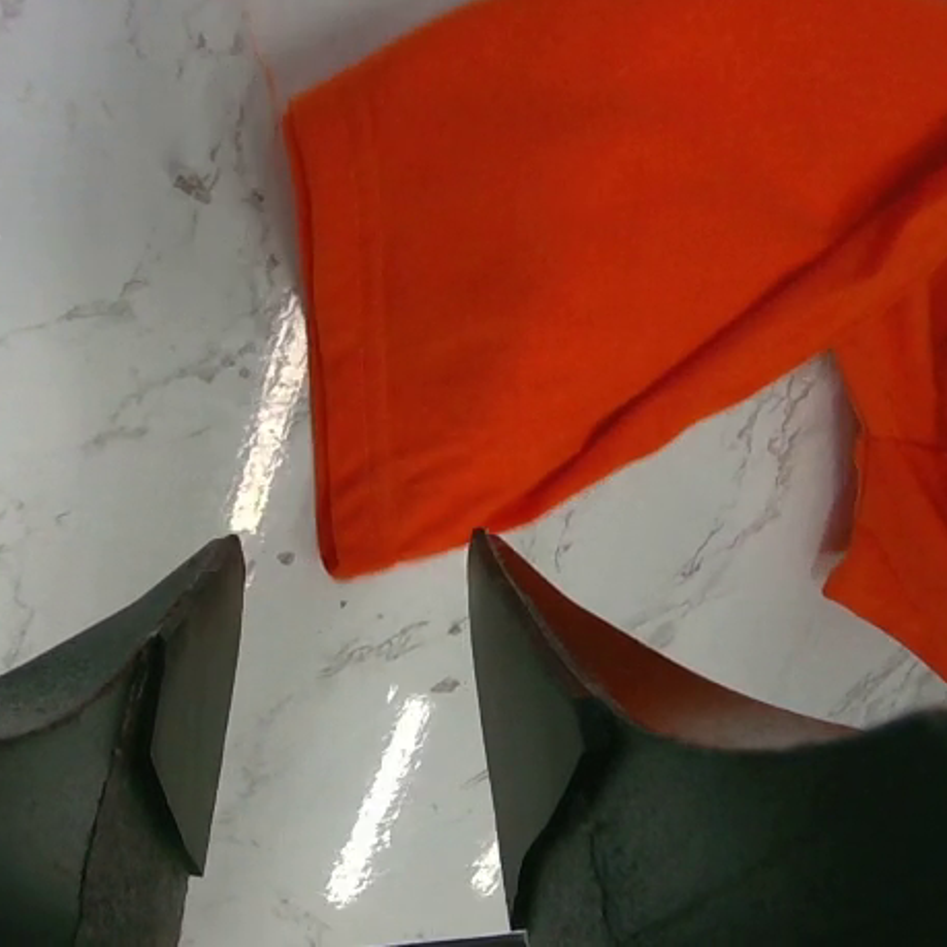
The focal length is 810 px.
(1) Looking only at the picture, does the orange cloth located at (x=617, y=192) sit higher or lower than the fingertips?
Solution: higher
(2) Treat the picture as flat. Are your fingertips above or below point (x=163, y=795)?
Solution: above
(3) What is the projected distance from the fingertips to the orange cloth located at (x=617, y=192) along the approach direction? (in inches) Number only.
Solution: 4.4
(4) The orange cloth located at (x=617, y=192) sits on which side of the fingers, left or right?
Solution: right
